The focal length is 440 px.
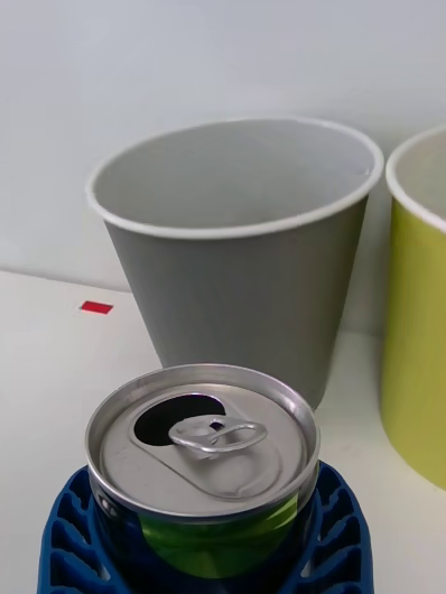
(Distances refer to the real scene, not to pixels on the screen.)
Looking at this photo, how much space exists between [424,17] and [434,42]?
0.71 inches

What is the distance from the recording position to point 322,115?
387 mm

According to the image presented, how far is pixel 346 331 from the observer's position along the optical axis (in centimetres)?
50.6

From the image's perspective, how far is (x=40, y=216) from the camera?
0.582 metres

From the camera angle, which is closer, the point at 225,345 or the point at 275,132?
the point at 225,345

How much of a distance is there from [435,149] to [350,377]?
0.225 m

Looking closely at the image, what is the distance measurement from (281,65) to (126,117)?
0.543 ft

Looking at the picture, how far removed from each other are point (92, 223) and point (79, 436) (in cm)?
27.0

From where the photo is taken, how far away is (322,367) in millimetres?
378

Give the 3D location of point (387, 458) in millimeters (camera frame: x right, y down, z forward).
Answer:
(140, 138, 373)

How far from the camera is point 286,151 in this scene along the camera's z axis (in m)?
0.392

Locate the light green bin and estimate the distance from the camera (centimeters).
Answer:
[431,341], 27.2 centimeters

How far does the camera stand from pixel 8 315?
1.925 ft

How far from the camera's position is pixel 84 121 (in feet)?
1.547

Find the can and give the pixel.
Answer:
[202, 453]

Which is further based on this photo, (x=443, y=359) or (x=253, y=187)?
(x=253, y=187)

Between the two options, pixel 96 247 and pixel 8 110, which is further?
pixel 96 247

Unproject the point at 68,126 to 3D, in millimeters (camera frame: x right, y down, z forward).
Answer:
(-168, -186, 481)

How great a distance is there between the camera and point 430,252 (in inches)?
9.44

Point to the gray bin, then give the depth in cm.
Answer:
(241, 285), 26.8 cm
